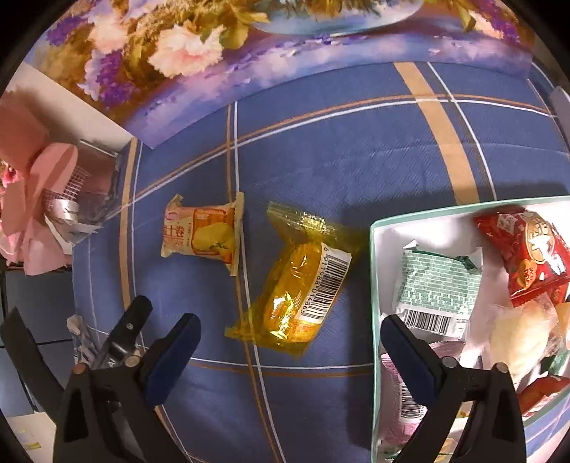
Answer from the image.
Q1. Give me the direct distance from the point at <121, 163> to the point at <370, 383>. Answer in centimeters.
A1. Roughly 51.7 centimeters in a straight line.

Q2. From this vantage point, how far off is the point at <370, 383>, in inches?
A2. Looks like 6.0 inches.

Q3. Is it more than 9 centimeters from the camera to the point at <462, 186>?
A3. yes

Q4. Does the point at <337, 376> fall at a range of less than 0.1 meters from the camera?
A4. no

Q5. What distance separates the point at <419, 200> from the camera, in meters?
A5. Maybe 0.147 meters.

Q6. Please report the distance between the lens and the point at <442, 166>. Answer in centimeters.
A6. I'd estimate 14.0 centimeters.

